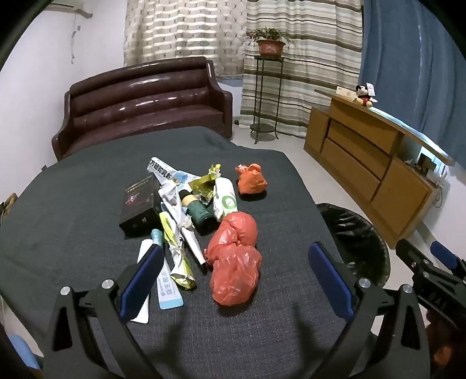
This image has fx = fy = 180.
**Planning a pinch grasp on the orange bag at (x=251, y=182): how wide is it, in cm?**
3.3 centimeters

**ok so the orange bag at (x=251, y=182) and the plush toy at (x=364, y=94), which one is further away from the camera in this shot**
The plush toy

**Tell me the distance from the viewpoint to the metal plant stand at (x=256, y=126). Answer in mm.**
1764 millimeters

